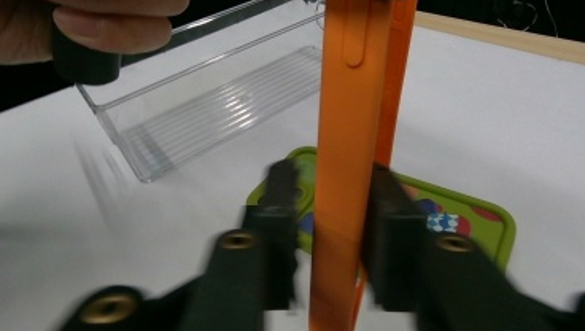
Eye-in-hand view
Which is the far one, the spot at (333, 191) or the spot at (8, 266)? spot at (8, 266)
Straight-line distance, the spot at (507, 166) to the spot at (333, 191), in millimeters? Just the number. 215
Length of the straight line joining the spot at (469, 193) and the spot at (164, 188), in millimeters? Just the number. 220
Give an estimate of the distance between the spot at (107, 226) and the spot at (8, 266). (Unit: millimeters) Just the number. 66
camera to the spot at (507, 166) distance pls
(Unit: millimeters) Just the number. 236
Less than 100 mm between the lens and the spot at (164, 188)? No.
